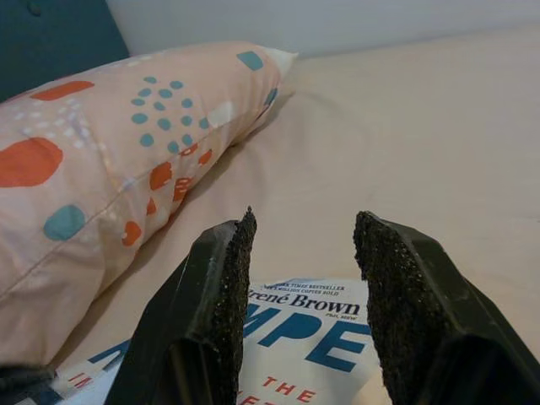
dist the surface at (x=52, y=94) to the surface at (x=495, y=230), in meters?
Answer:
0.443 meters.
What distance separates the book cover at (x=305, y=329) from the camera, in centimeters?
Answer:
20.2 centimeters.
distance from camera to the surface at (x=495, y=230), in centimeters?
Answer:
28.0 centimeters.
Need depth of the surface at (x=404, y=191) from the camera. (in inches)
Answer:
13.8 inches.
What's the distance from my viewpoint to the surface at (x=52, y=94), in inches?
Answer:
14.1 inches.
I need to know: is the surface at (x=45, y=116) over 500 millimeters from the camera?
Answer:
Nope.
